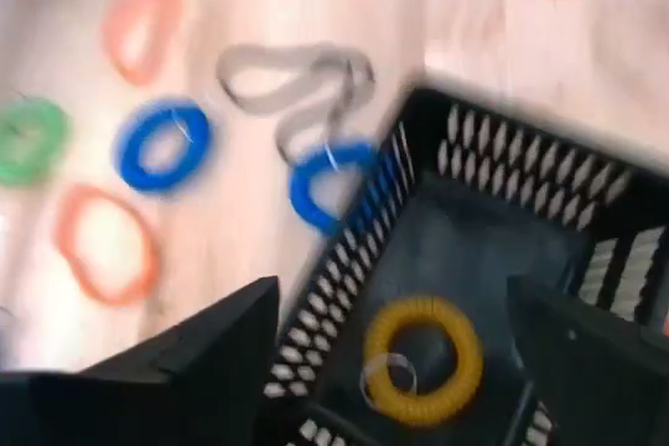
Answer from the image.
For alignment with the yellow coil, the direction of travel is right.
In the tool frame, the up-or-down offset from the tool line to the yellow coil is 0.072 meters down.
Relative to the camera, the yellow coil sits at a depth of 0.164 meters.
